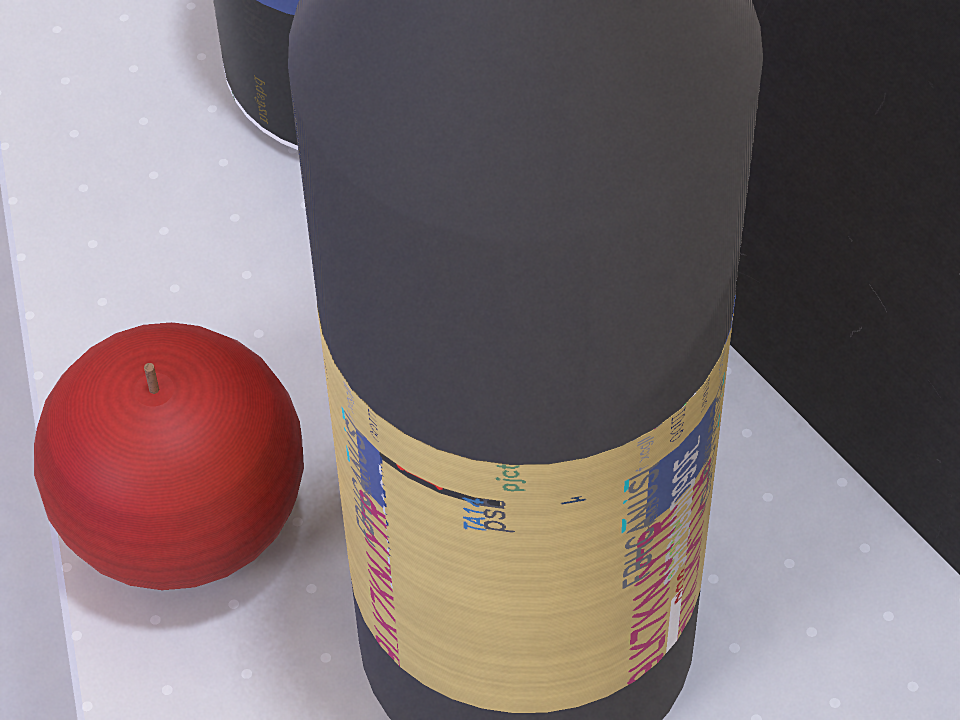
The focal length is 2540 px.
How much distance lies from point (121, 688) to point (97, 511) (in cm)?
5.5

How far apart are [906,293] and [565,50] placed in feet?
0.677

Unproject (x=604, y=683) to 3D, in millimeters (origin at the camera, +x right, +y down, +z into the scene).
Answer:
(30, 77, 603)

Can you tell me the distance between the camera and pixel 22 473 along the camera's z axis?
1497 millimetres

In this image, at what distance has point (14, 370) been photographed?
5.042 feet

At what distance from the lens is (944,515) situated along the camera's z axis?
26.01 inches

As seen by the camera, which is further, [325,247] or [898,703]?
[898,703]

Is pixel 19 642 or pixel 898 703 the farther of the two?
pixel 19 642

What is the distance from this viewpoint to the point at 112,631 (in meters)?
0.667

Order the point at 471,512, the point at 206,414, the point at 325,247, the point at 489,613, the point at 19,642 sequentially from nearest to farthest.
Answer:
the point at 325,247 → the point at 471,512 → the point at 489,613 → the point at 206,414 → the point at 19,642

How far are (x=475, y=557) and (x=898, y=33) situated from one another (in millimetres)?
147

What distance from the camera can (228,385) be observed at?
63.7 centimetres

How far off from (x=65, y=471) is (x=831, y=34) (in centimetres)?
21.6

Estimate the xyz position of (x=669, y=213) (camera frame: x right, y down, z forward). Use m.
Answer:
(0.034, -0.026, 0.455)

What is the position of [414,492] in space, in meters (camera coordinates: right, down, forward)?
(-0.014, 0.028, 0.535)

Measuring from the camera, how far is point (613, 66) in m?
0.435

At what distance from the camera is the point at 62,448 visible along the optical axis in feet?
2.081

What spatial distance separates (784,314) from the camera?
675 millimetres

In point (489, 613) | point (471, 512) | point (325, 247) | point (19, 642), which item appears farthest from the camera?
point (19, 642)

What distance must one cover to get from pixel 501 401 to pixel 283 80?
0.252m

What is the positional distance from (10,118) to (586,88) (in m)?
0.364

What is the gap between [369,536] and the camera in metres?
0.573

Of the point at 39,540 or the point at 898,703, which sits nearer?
the point at 898,703
